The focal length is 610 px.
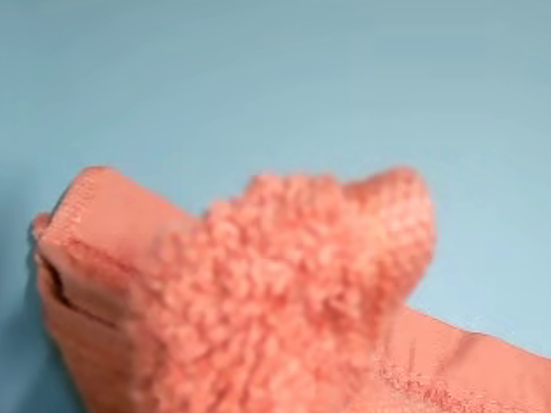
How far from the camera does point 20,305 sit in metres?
0.164

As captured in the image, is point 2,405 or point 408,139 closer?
point 2,405

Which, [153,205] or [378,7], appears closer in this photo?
[153,205]

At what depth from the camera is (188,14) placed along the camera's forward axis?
193mm

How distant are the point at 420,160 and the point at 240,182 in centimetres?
5.4

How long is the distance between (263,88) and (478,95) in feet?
0.216

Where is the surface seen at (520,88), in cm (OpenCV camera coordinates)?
(7.6, -3.7, 18.8)

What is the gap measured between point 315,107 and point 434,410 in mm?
93

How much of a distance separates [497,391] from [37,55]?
0.526 feet

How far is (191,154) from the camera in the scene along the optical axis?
178 mm

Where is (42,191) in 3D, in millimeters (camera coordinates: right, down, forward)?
(-63, -4, 174)

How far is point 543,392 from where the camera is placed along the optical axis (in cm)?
15.4

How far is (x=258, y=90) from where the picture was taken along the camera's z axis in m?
0.185

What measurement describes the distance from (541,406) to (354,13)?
0.129 m

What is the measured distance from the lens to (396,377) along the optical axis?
154mm

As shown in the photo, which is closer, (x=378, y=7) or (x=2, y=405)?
(x=2, y=405)

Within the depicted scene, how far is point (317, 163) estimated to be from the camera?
0.178 m

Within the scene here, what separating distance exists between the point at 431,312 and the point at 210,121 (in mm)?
84

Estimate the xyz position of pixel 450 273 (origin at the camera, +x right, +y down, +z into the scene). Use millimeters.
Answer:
(50, 19, 169)

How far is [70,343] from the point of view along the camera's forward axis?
6.07 inches

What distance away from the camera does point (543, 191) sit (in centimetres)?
17.8
